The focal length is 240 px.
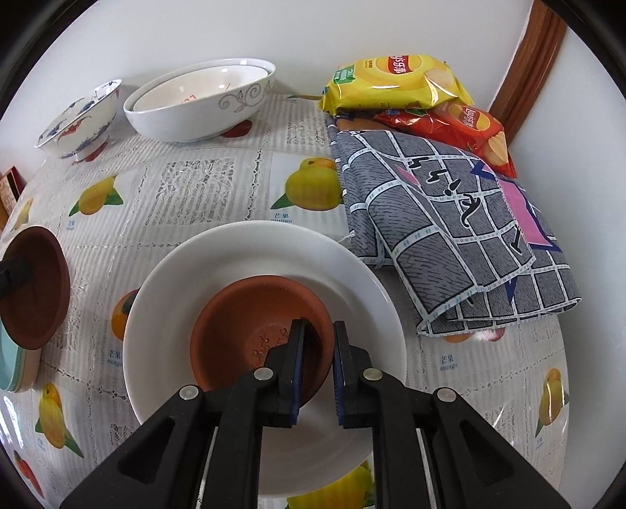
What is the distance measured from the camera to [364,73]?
0.224 m

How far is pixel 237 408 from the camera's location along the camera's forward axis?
0.060 metres

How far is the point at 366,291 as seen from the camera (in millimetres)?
108

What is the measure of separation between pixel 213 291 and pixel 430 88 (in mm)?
294

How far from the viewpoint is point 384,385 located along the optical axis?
0.234 feet

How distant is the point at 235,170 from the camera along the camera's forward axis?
0.208 m

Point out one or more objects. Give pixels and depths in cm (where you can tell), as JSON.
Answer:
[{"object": "grey checked cloth", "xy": [449, 234]}, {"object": "terracotta saucer", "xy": [243, 329], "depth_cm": 12.1}, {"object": "white plate", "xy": [250, 250], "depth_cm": 11.5}]

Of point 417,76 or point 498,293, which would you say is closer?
point 498,293

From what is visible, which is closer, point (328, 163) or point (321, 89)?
point (328, 163)

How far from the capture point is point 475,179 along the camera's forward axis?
0.190 meters

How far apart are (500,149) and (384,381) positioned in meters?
0.314

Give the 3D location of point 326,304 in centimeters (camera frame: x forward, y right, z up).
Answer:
(12.1, 0.4, -1.9)

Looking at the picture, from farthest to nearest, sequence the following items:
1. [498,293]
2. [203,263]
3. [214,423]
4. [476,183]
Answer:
[476,183] > [498,293] > [203,263] > [214,423]

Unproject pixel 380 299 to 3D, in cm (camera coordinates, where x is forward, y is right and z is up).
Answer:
(10.4, 2.8, -1.4)

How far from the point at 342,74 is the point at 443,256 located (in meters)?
0.265

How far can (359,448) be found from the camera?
3.00 inches

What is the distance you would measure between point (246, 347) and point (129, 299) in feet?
0.354

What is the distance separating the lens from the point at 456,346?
6.17 inches
